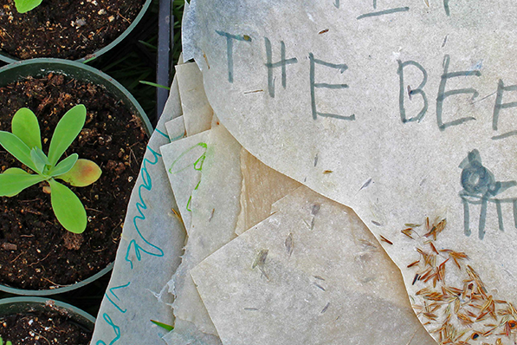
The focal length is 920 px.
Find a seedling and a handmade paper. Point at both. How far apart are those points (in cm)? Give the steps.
Seedling: pixel (44, 165), depth ~ 37.7 cm
Handmade paper: pixel (455, 107), depth ~ 40.7 cm
Gap across the image ~ 17.5 cm
Depth gap = 40.7 - 37.7 = 3.0 cm
Total distance = sqrt(gap across the image**2 + depth gap**2) = sqrt(17.5**2 + 3.0**2) = 17.8 cm
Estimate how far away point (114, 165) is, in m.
0.419
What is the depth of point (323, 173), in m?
0.402
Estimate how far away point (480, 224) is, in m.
0.400
